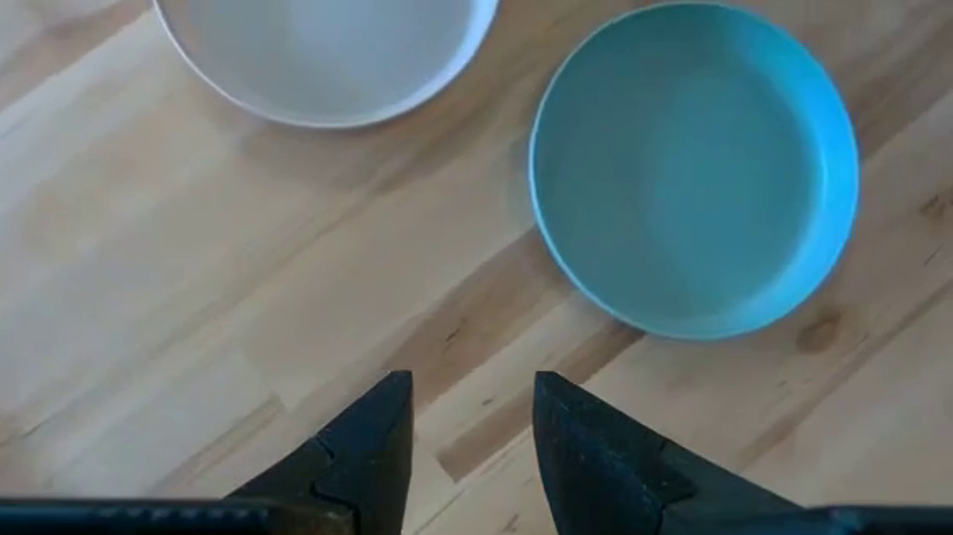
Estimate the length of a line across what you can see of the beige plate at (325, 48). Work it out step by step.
Actual span ≈ 14.6 cm
Edge pixels: (188, 64), (466, 64)
Span in pixels = 466 − 188 = 278 px
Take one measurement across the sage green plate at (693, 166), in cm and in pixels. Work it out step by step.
Actual span ≈ 18.9 cm
Edge pixels: (529, 171), (859, 171)
Span in pixels = 859 − 529 = 330 px
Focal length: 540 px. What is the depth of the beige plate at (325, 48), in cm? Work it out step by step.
Depth = focal length × actual span / span in pixels = 540 × 14.6 / 278 = 28.4 cm
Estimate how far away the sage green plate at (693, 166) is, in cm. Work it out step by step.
Depth = focal length × actual span / span in pixels = 540 × 18.9 / 330 = 30.9 cm
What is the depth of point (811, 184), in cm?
31.5
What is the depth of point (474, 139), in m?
0.304
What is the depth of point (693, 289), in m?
0.308
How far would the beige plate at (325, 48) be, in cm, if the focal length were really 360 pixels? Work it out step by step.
Depth = focal length × actual span / span in pixels = 360 × 14.6 / 278 = 18.9 cm
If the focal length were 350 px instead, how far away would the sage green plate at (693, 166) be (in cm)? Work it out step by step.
Depth = focal length × actual span / span in pixels = 350 × 18.9 / 330 = 20.0 cm
